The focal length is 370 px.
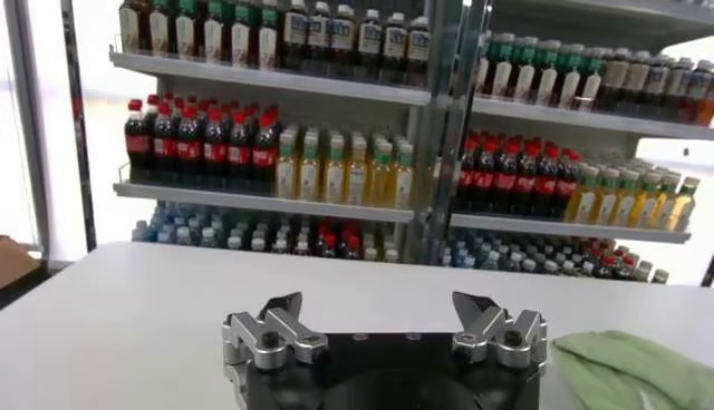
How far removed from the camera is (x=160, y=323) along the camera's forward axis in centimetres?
41.0

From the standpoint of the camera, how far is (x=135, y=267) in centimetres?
51.1

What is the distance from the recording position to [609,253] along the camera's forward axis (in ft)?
4.45

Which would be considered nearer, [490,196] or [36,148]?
[490,196]

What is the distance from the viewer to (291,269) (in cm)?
56.1

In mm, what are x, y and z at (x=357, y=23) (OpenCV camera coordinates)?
(1, -545, 1069)

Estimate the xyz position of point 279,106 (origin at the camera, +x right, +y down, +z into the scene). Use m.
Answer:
(-0.287, -0.386, 1.360)

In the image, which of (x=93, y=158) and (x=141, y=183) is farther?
(x=93, y=158)

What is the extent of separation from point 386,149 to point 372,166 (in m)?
0.07

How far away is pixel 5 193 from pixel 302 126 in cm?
154.5

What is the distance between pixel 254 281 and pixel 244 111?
797mm

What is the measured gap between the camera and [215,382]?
0.34 metres

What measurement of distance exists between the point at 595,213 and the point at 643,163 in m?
0.41

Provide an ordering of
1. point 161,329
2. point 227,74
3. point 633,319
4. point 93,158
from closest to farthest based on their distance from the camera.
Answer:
point 161,329 < point 633,319 < point 227,74 < point 93,158

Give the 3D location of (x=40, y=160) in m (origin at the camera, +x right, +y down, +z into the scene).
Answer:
(-1.432, -0.226, 1.650)

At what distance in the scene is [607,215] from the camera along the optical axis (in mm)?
1233

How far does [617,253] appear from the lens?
52.95 inches

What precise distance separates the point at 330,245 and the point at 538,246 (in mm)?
818

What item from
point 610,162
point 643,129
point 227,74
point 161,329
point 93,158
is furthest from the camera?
point 93,158

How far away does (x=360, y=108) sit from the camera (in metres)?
1.39

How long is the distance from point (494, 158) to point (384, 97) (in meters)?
0.42

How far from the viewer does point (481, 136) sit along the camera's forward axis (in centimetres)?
128.2
